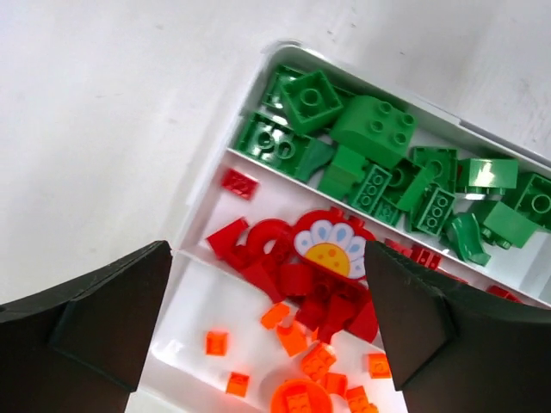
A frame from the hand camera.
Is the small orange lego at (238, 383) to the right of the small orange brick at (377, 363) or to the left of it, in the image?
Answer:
left
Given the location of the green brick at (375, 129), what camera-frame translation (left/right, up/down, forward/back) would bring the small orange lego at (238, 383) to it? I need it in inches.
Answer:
right: 3.6in, up: 7.3in and back: 2.2in
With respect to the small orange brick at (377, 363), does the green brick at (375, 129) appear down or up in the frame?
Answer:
up
